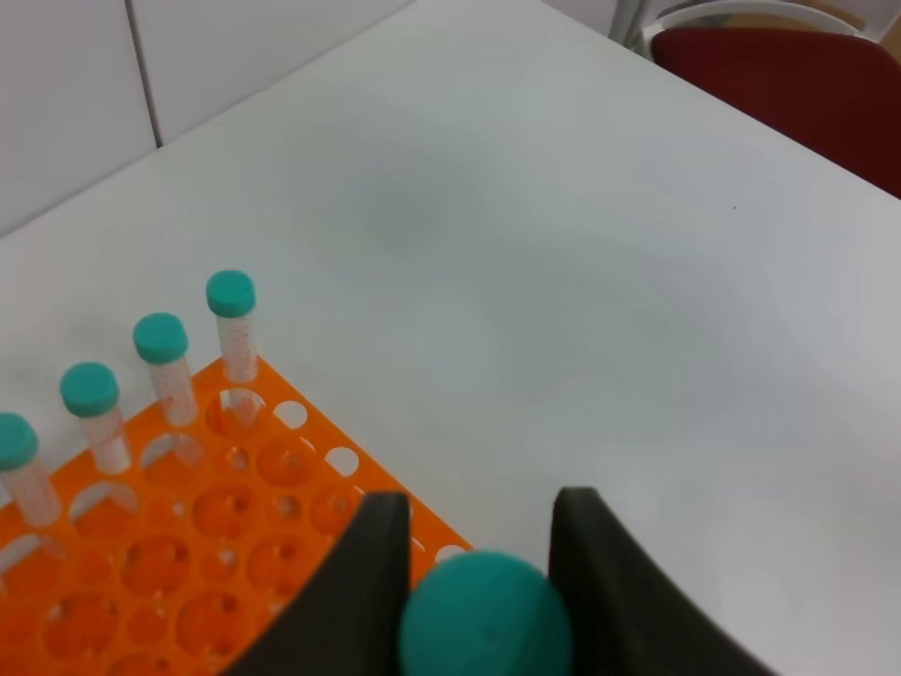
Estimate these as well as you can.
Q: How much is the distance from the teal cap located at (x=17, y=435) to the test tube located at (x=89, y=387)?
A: My estimate is 3.0 cm.
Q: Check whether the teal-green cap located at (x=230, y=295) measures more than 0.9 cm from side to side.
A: yes
